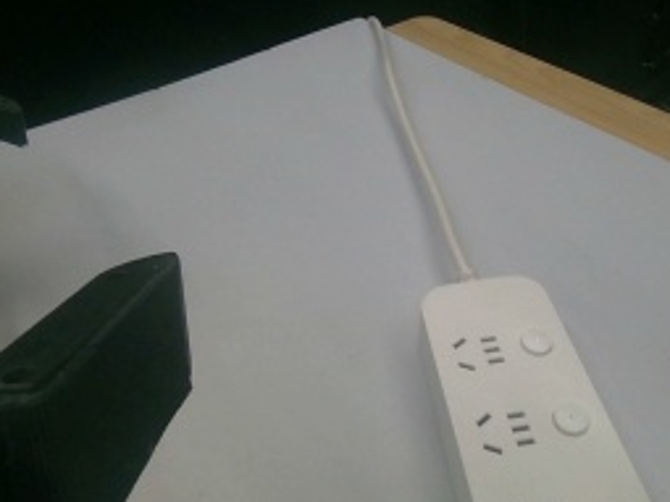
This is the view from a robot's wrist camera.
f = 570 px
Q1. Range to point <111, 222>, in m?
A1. 0.412

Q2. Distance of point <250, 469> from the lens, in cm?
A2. 27.0

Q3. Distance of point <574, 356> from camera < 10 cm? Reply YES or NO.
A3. NO

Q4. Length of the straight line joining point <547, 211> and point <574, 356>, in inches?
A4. 5.8

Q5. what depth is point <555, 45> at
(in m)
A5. 1.305

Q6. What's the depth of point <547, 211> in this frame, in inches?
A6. 15.0

